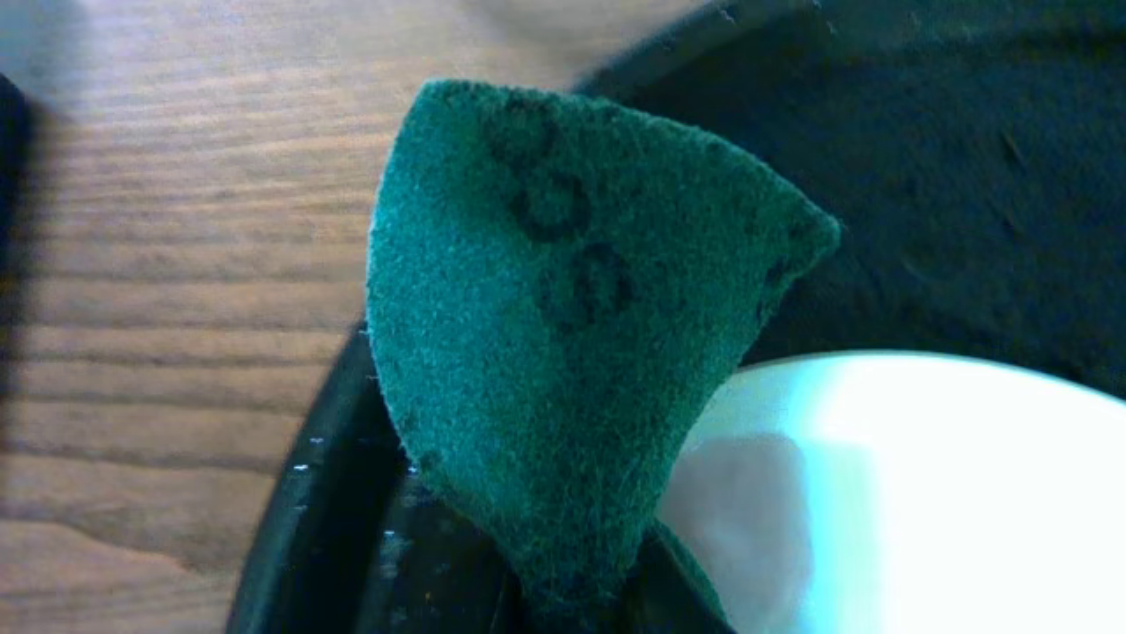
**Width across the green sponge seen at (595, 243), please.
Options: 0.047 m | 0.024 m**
0.047 m

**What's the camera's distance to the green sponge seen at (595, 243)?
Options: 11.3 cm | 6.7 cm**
6.7 cm

